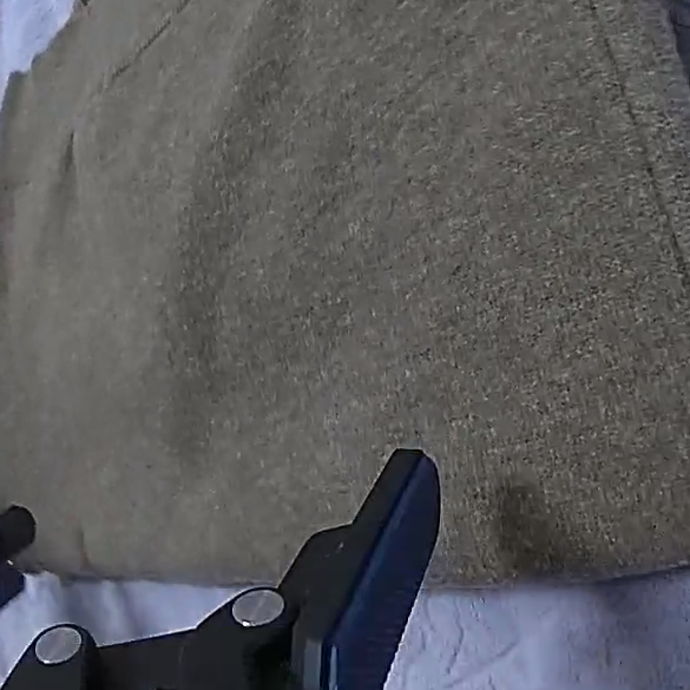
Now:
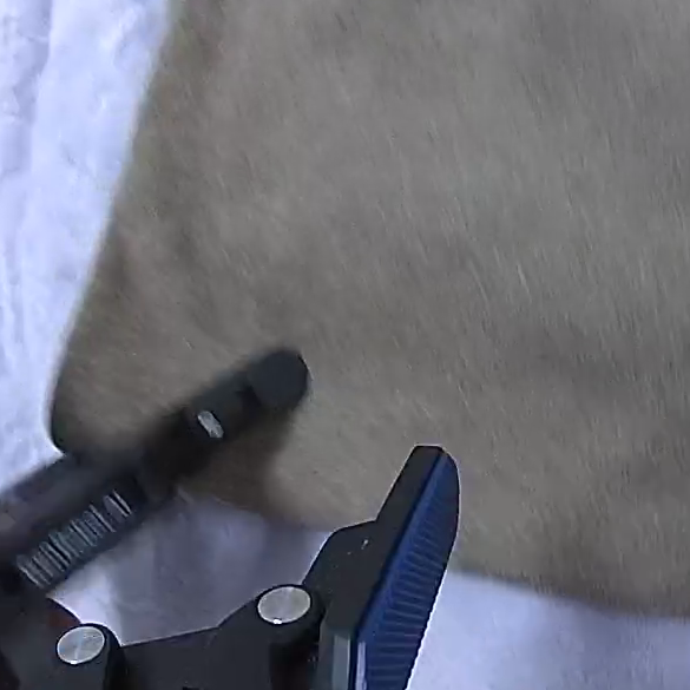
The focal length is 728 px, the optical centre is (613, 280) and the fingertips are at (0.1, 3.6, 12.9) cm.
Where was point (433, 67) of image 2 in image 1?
[73, 257]
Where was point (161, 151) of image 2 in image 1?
out of view
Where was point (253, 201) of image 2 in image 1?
[37, 376]
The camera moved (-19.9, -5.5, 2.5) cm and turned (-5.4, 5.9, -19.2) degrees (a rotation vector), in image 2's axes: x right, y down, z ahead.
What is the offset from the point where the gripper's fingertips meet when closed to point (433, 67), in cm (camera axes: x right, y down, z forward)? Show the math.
Same point in image 1: (73, 257)
Lens distortion: too large to triangulate
Depth by eye ≈ 20.8 cm
Right of the camera ≈ -5.4 cm
Down from the camera ≈ -6.4 cm
From the fingertips = (right, down, depth) − fingertips = (-5.4, -6.4, 20.8) − (0.1, 3.6, 12.9) = (-5.5, -10.0, 7.9) cm
Would the fingertips close on that exact spot? no
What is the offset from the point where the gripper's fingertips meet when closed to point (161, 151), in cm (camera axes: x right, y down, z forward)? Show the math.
Same point in image 1: out of view, so can't triangulate
Depth by eye ≈ 24.5 cm
Right of the camera ≈ -17.9 cm
Down from the camera ≈ -5.1 cm
From the fingertips = (right, down, depth) − fingertips = (-17.9, -5.1, 24.5) − (0.1, 3.6, 12.9) = (-18.0, -8.7, 11.6) cm
Would the fingertips close on that exact spot? no
